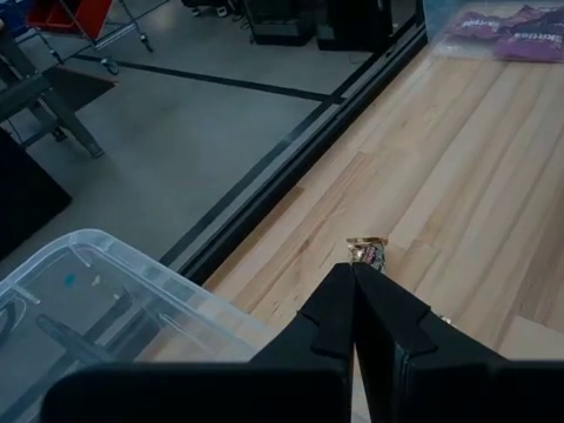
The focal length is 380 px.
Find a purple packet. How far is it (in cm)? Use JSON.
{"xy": [476, 25], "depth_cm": 48.7}
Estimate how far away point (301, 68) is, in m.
2.529
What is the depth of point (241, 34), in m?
3.222
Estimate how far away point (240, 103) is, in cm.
241.2
